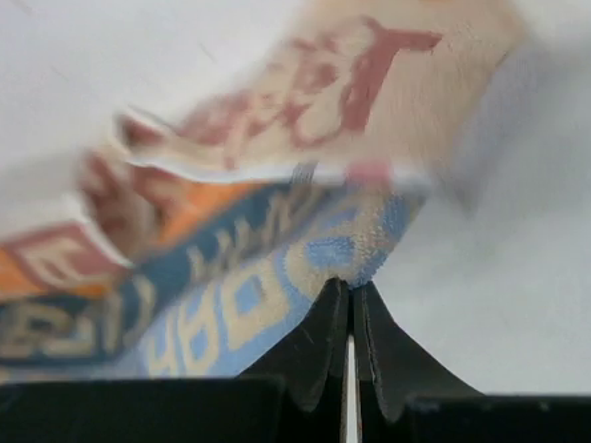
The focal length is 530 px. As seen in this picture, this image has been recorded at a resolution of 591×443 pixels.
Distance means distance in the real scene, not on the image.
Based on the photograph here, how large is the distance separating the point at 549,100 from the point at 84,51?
24.8cm

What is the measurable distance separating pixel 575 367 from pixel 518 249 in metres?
0.07

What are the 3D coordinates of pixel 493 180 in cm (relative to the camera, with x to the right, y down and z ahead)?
(9.0, -1.9, 22.9)

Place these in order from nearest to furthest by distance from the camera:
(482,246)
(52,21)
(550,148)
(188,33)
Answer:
(550,148) → (482,246) → (188,33) → (52,21)

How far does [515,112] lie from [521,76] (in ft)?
0.05

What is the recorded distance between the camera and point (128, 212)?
1.031 feet

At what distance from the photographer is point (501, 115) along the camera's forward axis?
21.9cm

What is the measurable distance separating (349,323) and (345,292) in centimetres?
2.1

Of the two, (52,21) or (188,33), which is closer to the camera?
(188,33)

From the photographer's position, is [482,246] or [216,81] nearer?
[482,246]

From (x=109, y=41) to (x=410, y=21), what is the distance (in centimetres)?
17.0

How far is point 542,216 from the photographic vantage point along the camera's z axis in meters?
0.22

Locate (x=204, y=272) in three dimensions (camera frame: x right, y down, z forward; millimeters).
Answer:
(-47, 27, 285)

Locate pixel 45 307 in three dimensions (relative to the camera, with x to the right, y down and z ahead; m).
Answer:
(-0.154, 0.054, 0.343)

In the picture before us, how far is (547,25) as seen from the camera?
20.1 cm

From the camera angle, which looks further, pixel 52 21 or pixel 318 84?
pixel 52 21

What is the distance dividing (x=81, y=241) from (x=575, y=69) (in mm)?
280

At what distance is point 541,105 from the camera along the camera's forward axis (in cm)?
21.1

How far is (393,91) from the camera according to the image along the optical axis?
0.21 m

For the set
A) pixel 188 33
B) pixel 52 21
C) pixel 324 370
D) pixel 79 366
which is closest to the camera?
pixel 324 370

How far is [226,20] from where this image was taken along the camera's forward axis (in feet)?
0.86

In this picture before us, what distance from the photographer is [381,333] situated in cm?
10.0

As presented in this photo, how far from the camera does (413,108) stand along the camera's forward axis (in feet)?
0.67
